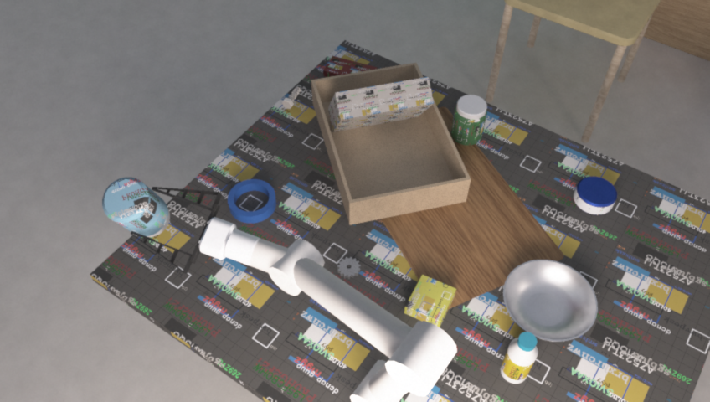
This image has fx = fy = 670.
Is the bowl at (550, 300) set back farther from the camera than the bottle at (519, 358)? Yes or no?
Yes
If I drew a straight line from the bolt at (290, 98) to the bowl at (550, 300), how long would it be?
Approximately 2.5 feet
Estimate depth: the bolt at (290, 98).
Approximately 5.3 feet
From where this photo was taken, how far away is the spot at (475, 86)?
Approximately 8.4 feet
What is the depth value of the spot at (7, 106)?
Approximately 8.2 feet
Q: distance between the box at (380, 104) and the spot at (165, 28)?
Approximately 5.5 feet
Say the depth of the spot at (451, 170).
Approximately 4.9 feet
